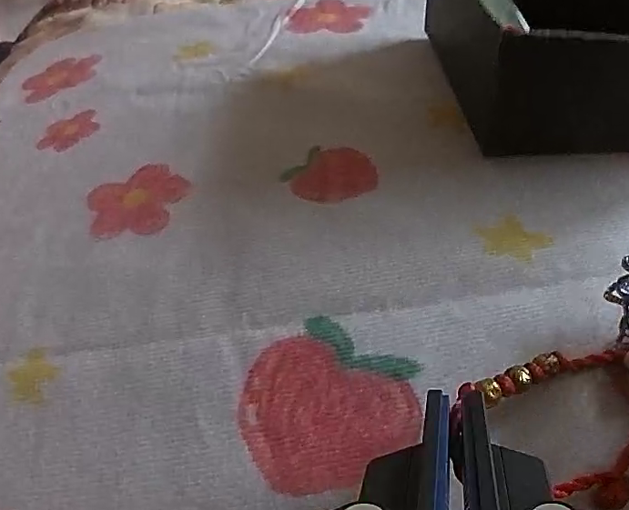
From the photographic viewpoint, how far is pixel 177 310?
0.171 meters

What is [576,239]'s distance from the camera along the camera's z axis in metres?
0.178

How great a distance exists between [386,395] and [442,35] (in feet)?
0.619

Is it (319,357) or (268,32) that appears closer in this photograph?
(319,357)

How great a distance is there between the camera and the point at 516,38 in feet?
0.571

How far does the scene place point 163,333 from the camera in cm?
16.5

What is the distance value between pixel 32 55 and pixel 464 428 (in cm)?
37.3

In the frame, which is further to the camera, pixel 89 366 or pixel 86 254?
pixel 86 254

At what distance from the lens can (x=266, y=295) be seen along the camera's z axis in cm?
17.2

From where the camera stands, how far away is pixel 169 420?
144 millimetres

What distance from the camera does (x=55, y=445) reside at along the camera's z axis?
14.1 cm

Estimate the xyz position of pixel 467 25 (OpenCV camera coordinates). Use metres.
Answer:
(0.060, -0.097, 0.214)

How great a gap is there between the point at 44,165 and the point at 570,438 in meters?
0.239

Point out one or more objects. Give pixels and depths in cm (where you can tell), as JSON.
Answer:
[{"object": "red cord bracelet", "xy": [531, 376]}, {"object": "black box", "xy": [582, 57], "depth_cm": 17.8}]

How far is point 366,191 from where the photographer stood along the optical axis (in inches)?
8.01

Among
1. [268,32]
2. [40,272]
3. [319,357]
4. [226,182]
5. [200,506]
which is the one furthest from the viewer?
[268,32]

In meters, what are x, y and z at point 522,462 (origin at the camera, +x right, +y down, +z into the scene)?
(0.035, 0.036, 0.088)

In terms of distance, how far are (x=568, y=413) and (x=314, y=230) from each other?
0.102m
